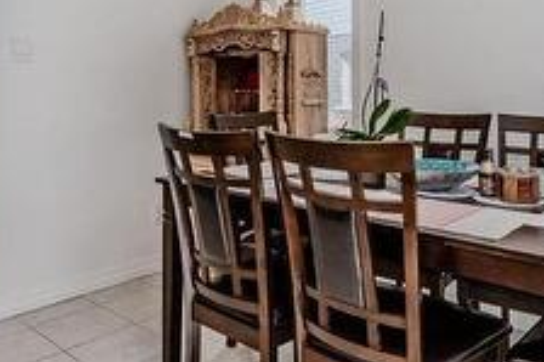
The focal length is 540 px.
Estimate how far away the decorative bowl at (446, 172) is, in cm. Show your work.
Edges: (415, 169), (476, 172)
Actual span ~ 20.3 cm
Span in pixels = sqrt((476 - 415)**2 + (172 - 169)**2) = 61 px
Distance from the camera = focal length * actual span / span in pixels = 540 * 20.3 / 61 = 179.7 cm
